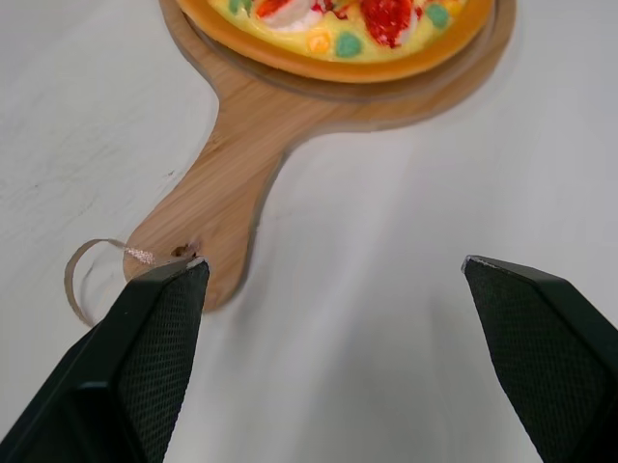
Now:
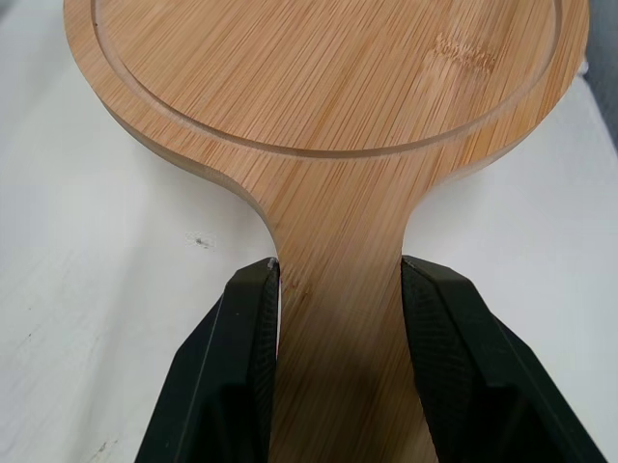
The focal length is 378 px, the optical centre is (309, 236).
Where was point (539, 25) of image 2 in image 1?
out of view
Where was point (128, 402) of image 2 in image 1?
[153, 198]
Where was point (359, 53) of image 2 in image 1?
out of view
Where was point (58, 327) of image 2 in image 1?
[117, 127]
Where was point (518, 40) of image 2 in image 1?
out of view
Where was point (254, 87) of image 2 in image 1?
out of view
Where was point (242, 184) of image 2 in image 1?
moved
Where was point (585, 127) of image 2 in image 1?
out of view
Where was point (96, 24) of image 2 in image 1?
out of view
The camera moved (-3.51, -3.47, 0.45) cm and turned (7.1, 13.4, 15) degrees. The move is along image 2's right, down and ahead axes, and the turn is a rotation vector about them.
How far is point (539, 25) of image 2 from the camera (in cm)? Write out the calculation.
In image 1: out of view, so can't triangulate
Depth by eye ≈ 13.0 cm
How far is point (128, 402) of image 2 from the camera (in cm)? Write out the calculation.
In image 1: (153, 198)
Lens distortion: small
Without the rotation = (153, 198) rotated by (-7.1, -13.4, -15) degrees = (38, 303)
Shift in y = 303 − 402 = -99 px
Pixels from centre = 303 − 236 = 67 px
Depth = (focal length × move down − pixels from centre × move ahead) / shift = (378 × (-3.47) − 67 × 0.45) / (-99) = (-1311.66 − 30.15) / (-99) = -1341.81 / (-99) = 13.6 cm
